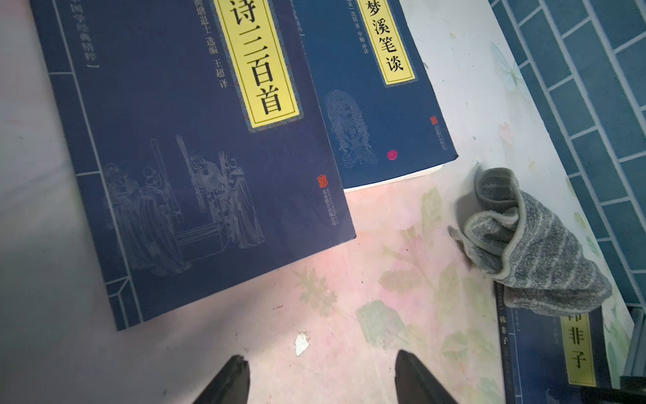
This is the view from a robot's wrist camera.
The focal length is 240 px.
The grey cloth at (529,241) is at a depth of 21.5cm.
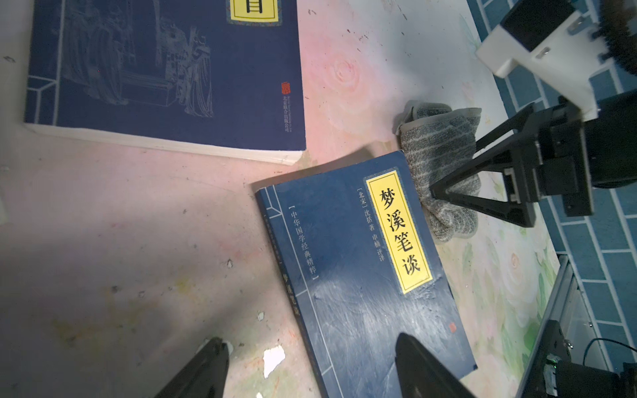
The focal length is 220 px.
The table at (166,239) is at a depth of 11.6cm.
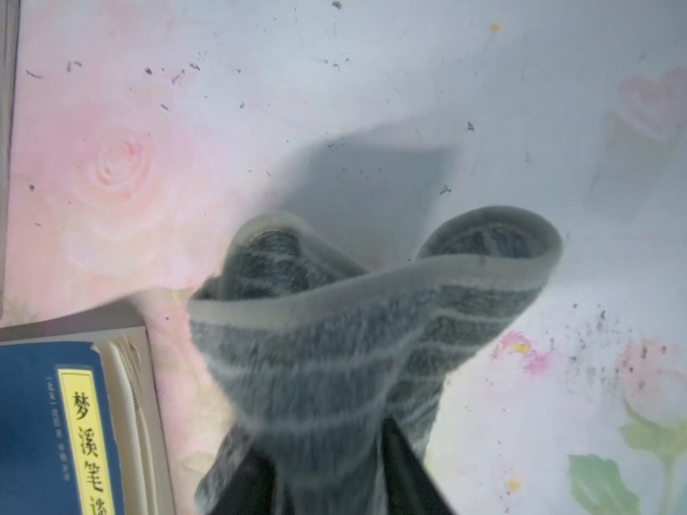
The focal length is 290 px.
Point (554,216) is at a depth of 16.0cm.
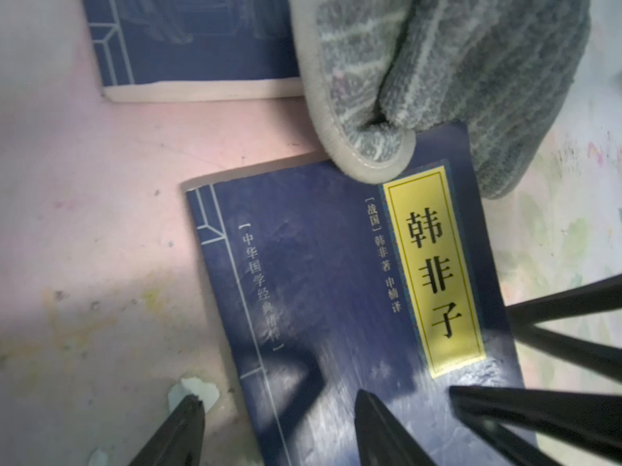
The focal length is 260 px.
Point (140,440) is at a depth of 7.8cm.
